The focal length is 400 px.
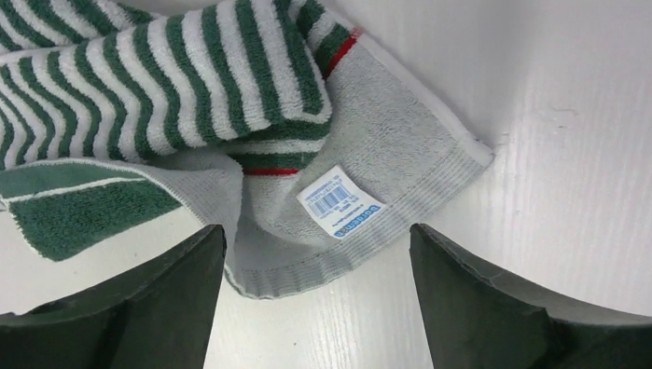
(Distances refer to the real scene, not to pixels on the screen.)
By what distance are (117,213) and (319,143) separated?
0.108m

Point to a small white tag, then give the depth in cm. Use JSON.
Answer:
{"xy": [341, 205], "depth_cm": 21.7}

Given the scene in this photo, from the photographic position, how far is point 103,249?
0.945ft

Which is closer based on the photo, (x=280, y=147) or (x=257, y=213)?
(x=280, y=147)

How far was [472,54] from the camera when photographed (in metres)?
0.174

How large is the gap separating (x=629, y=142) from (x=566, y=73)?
1.59 inches

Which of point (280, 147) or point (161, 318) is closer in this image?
point (161, 318)

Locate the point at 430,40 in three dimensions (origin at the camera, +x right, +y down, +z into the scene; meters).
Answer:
(0.045, -0.063, 0.176)

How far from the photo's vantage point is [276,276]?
0.236 metres

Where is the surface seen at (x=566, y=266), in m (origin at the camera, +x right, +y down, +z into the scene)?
(0.119, 0.041, 0.200)

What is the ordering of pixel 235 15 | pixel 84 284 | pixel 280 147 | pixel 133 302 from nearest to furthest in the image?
1. pixel 133 302
2. pixel 235 15
3. pixel 280 147
4. pixel 84 284

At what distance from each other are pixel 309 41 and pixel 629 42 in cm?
12.8

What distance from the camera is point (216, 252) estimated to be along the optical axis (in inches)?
5.38

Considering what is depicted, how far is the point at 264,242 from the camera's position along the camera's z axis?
0.234m

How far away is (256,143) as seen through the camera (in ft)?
0.658

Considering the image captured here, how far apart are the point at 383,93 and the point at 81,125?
14.8 centimetres

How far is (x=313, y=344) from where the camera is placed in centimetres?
27.2

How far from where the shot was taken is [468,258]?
106 millimetres
